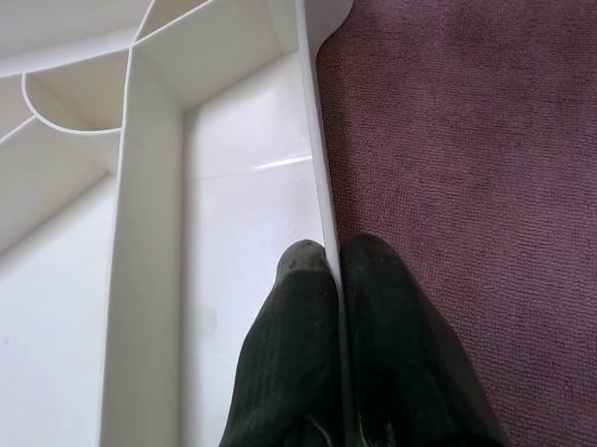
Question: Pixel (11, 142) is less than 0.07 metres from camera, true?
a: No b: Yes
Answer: a: No

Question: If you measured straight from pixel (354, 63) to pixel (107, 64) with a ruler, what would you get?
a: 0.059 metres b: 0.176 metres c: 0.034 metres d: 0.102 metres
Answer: d: 0.102 metres

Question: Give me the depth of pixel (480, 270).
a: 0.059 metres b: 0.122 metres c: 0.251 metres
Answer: b: 0.122 metres

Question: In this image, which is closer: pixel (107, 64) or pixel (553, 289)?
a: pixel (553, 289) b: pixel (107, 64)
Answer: a: pixel (553, 289)

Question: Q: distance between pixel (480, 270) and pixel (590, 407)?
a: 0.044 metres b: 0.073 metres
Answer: a: 0.044 metres

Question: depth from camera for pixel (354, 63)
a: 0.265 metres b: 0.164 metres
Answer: b: 0.164 metres

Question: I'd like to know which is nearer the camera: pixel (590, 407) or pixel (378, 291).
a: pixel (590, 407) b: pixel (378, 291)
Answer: b: pixel (378, 291)

